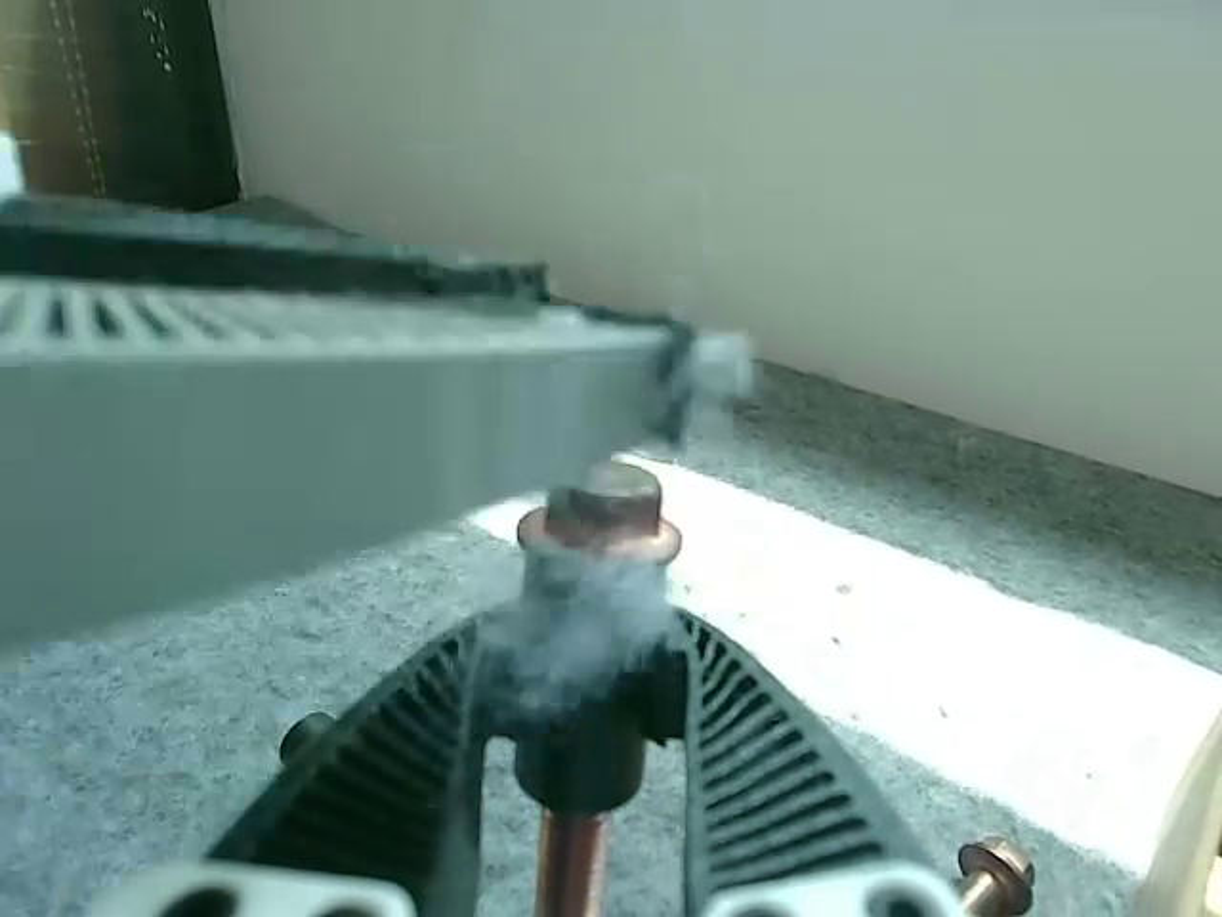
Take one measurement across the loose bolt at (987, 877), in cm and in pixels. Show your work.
Physical span ≈ 1.7 cm
Edge pixels: (963, 877), (1033, 877)
Span in the image = 1033 - 963 = 70 px
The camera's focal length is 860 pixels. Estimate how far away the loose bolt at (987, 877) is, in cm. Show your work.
Depth = focal length · physical span / span in the image = 860 · 1.7 / 70 = 20.9 cm
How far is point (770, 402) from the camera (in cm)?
46.9
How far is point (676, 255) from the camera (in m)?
0.522
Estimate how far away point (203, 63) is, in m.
0.666
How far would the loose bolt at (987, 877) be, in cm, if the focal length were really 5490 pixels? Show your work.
Depth = focal length · physical span / span in the image = 5490 · 1.7 / 70 = 133.3 cm
